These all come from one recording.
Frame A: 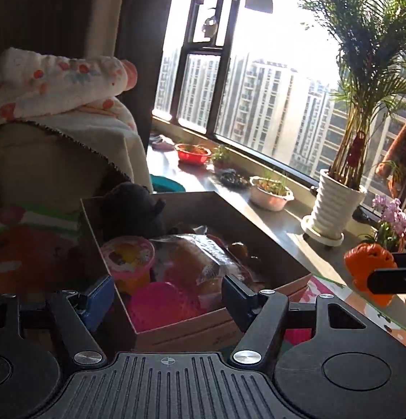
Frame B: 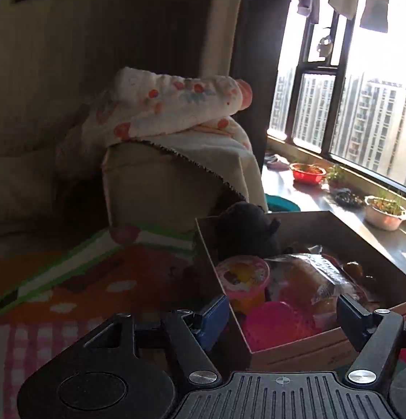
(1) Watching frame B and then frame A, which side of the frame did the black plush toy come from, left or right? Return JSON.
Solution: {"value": "right"}
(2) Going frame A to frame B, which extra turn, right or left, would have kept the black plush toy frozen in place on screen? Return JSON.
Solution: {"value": "right"}
